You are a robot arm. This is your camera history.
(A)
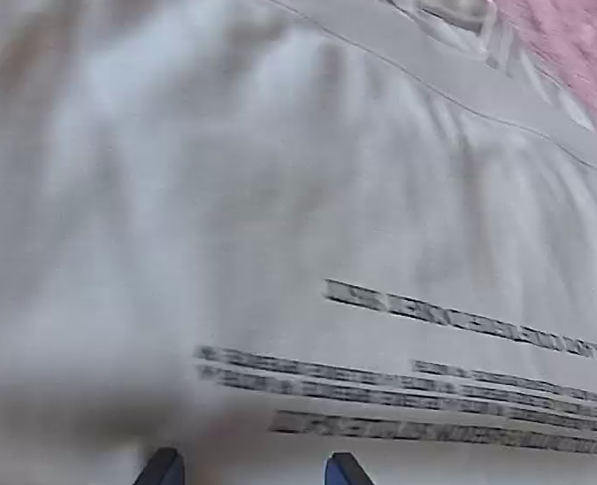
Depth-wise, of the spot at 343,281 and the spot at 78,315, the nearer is the spot at 78,315.
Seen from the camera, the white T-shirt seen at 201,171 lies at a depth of 17.9cm.
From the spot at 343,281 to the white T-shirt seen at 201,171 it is 5.1cm.
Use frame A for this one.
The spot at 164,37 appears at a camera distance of 20.3cm.
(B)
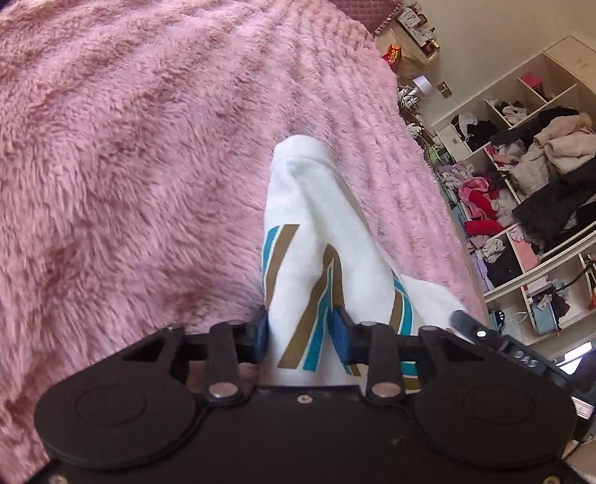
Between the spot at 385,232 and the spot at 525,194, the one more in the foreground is the spot at 385,232.
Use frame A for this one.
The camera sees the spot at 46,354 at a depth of 13.1cm.
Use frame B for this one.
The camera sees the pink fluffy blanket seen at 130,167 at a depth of 12.4cm.
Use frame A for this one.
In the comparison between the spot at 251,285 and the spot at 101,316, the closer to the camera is the spot at 101,316.
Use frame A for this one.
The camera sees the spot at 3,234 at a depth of 13.9cm.
